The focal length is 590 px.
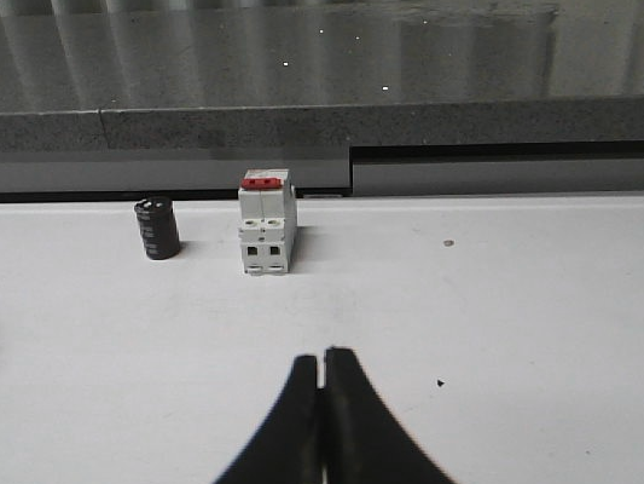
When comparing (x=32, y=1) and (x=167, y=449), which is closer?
(x=167, y=449)

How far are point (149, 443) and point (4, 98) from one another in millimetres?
428

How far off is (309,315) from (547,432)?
172mm

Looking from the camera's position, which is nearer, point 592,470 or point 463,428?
point 592,470

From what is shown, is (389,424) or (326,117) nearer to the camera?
(389,424)

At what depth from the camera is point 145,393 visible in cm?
36.4

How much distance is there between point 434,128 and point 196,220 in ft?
0.768

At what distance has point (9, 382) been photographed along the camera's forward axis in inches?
15.01

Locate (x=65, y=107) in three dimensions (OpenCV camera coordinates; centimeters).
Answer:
(-24.0, -12.6, 56.0)

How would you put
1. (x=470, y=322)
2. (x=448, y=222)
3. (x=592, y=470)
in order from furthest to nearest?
1. (x=448, y=222)
2. (x=470, y=322)
3. (x=592, y=470)

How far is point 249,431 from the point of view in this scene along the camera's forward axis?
33.4 centimetres

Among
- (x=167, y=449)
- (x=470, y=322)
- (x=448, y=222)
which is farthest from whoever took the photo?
(x=448, y=222)

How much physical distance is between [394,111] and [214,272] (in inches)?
8.24

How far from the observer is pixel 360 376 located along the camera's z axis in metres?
0.100

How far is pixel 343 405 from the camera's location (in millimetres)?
91

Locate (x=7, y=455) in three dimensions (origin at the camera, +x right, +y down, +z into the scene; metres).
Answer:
(-0.172, 0.116, 0.329)

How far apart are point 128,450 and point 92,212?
12.52 inches

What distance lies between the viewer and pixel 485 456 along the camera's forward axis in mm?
310

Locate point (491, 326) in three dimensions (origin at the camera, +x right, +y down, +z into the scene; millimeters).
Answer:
(113, 56, 401)

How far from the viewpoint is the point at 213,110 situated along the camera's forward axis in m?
0.537

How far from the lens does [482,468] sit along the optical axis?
30.4cm

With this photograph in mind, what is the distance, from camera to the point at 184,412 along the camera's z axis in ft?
1.147
